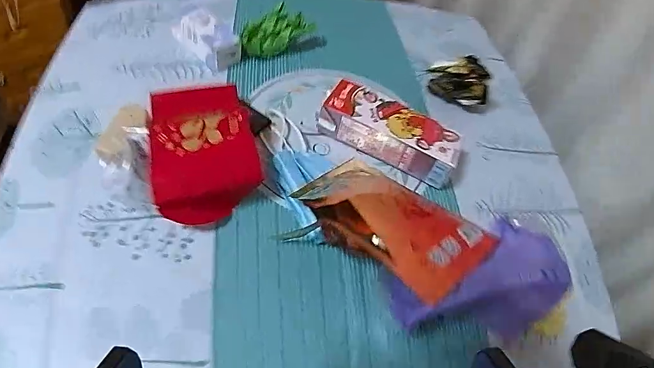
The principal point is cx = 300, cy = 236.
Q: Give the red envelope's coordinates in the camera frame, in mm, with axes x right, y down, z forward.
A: (-80, -68, 304)
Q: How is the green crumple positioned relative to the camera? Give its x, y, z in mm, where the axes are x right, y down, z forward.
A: (-29, -239, 403)
